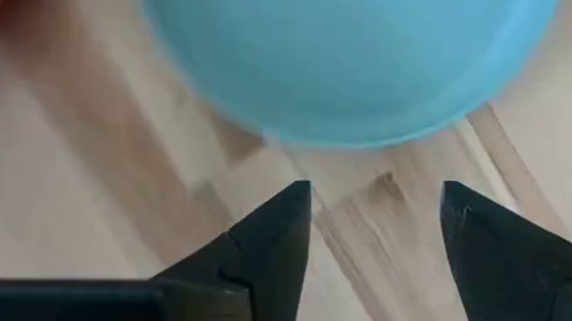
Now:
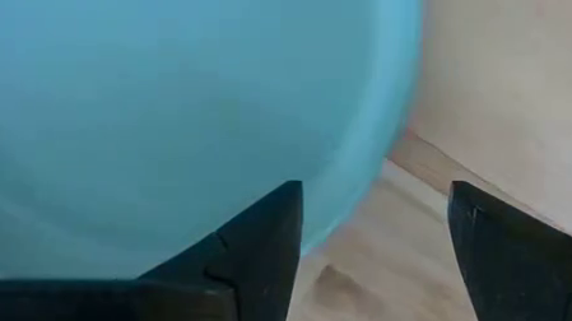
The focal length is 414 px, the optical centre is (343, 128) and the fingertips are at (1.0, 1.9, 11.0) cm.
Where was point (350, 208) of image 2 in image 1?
[426, 136]
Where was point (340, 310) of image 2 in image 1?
[382, 209]
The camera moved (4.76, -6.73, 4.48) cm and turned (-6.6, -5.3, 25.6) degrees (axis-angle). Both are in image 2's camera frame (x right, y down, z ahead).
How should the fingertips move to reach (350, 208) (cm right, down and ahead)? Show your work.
In image 1: (426, 136)
Lens distortion: small
Without the rotation = (426, 136) rotated by (6.6, 5.3, -25.6) degrees = (451, 43)
Shift in y = 43 - 208 = -165 px
Pixels from centre = 43 - 128 = -85 px
Depth = (focal length · move down - pixels from centre · move ahead) / shift = (414 · (-6.73) - (-85) · 4.48) / (-165) = (-2786.22 - (-380.8)) / (-165) = -2405.42 / (-165) = 14.6 cm
Right of the camera = (x - centre x) · depth / focal length = (350 - 343) · 14.6 / 414 = 0.2 cm
Down from the camera = (y - centre y) · depth / focal length = (208 - 128) · 14.6 / 414 = 2.8 cm
Offset = (right, down, depth) - fingertips = (0.2, 2.8, 14.6) - (1.0, 1.9, 11.0) = (-0.8, 0.9, 3.6) cm
Between the fingers? no
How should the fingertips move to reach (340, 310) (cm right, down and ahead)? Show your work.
In image 1: (382, 209)
Lens distortion: small
Without the rotation = (382, 209) rotated by (6.6, 5.3, -25.6) degrees = (440, 130)
Shift in y = 130 - 310 = -180 px
Pixels from centre = 130 - 128 = 2 px
Depth = (focal length · move down - pixels from centre · move ahead) / shift = (414 · (-6.73) - 2 · 4.48) / (-180) = (-2786.22 - 8.96) / (-180) = -2795.18 / (-180) = 15.5 cm
Right of the camera = (x - centre x) · depth / focal length = (340 - 343) · 15.5 / 414 = -0.1 cm
Down from the camera = (y - centre y) · depth / focal length = (310 - 128) · 15.5 / 414 = 6.8 cm
Offset = (right, down, depth) - fingertips = (-0.1, 6.8, 15.5) - (1.0, 1.9, 11.0) = (-1.1, 4.9, 4.5) cm
Between the fingers? no
